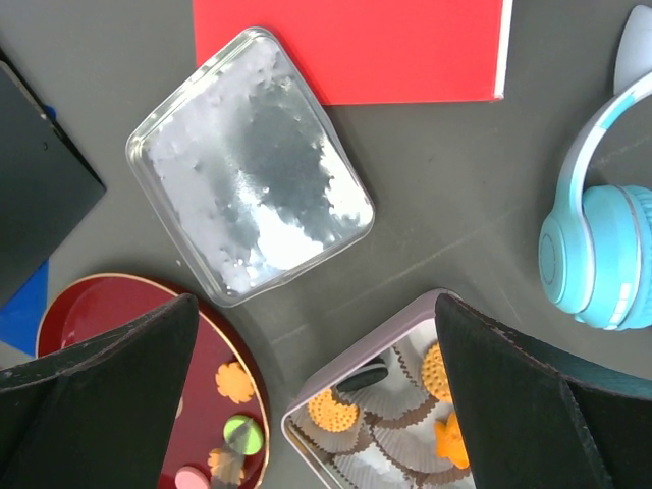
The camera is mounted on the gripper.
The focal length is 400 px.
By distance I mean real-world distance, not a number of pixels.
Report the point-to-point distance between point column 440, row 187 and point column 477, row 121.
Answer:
0.05 m
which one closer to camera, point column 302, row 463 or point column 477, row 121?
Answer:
point column 477, row 121
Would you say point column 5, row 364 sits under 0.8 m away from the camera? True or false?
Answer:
true
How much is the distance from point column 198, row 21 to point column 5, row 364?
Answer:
0.51 m
